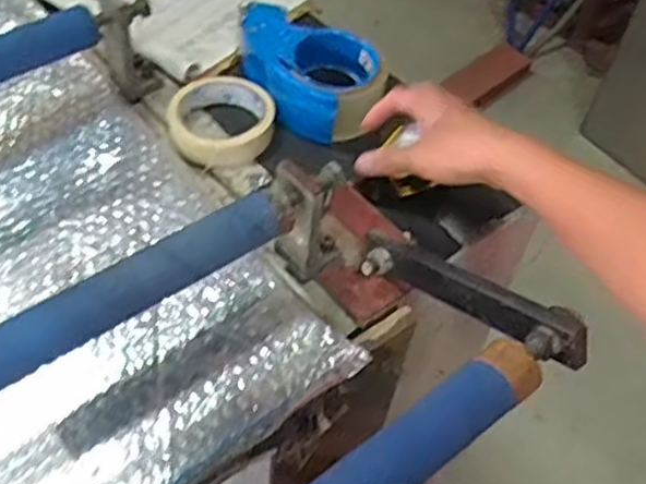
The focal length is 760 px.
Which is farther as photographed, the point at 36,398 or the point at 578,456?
the point at 578,456

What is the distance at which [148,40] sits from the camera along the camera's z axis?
2.385ft

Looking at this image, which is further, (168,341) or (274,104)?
(274,104)

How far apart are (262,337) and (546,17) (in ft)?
5.85

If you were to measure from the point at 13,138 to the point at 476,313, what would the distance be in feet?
1.40

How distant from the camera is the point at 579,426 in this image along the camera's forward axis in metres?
1.33

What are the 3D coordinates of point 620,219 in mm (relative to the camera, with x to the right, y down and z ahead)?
(162, -12, 430)

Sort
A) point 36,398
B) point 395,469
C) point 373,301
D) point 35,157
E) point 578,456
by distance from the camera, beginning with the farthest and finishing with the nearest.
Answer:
point 578,456 → point 35,157 → point 373,301 → point 36,398 → point 395,469

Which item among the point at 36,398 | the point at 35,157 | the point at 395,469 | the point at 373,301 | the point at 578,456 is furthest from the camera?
the point at 578,456

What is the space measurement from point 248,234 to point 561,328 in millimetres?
203

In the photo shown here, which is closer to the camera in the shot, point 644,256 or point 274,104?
point 644,256

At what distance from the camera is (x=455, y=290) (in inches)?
20.61

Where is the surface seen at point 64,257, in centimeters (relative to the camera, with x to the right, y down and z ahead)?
(-20.0, 1.2, 57.8)

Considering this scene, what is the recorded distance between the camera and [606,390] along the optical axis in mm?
1319

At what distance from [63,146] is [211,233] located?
9.54 inches

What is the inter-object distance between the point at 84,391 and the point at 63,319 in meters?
0.08

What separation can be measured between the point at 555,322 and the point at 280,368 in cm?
18.9

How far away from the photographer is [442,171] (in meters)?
0.54

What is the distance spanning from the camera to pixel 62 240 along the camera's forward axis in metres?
0.59

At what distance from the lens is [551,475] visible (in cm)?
128.8

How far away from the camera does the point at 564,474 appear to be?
129.3 centimetres

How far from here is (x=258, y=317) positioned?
55.6 centimetres

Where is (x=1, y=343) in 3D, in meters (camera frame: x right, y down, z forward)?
(-0.188, 0.060, 0.432)
